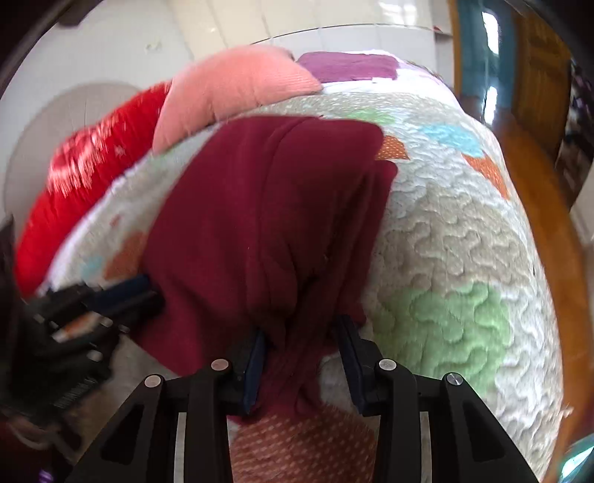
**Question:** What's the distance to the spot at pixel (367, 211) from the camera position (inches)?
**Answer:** approx. 6.1 inches

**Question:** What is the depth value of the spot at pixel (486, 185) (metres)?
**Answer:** approx. 0.165 metres

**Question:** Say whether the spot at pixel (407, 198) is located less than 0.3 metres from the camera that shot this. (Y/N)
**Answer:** Y

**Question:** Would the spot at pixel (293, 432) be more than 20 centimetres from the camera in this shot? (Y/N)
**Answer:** N

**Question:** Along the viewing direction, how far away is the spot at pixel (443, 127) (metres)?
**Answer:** approx. 0.236 metres

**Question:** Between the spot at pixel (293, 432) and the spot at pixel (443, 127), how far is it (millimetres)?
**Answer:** approx. 382 millimetres

